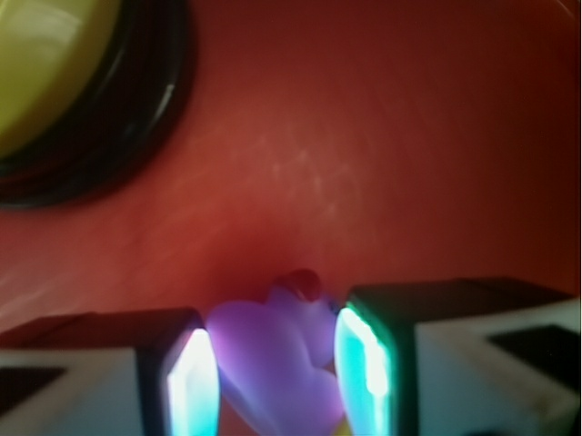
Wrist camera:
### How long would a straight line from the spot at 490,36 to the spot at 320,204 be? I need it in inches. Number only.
3.7

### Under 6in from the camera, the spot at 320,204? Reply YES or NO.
YES

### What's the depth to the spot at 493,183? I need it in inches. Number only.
4.2

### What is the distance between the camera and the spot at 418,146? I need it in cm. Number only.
10.6

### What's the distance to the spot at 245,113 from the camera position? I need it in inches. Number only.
4.1

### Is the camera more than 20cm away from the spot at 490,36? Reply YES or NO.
NO

